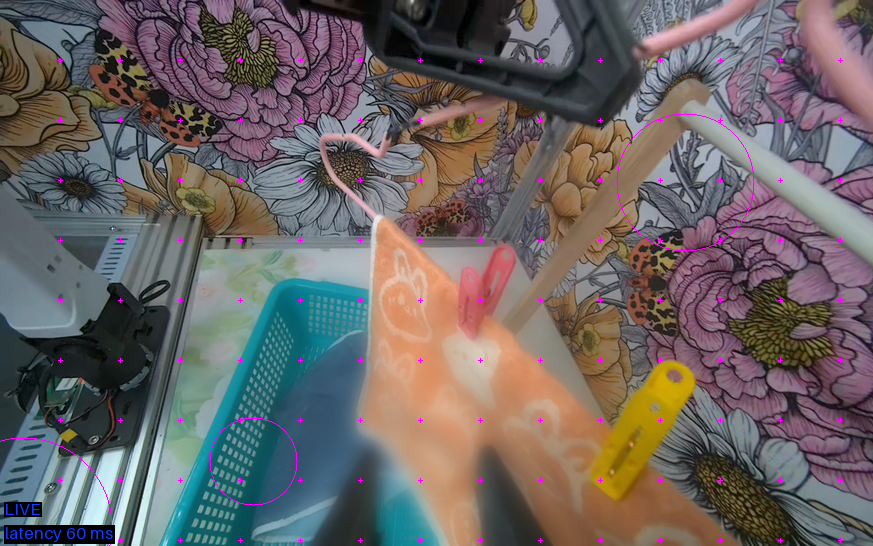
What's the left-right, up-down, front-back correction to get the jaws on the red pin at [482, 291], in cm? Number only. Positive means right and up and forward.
[2.6, 1.7, 7.3]
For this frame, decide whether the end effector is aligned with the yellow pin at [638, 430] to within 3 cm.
Nope
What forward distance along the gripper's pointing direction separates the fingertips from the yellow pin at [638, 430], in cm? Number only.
1.1
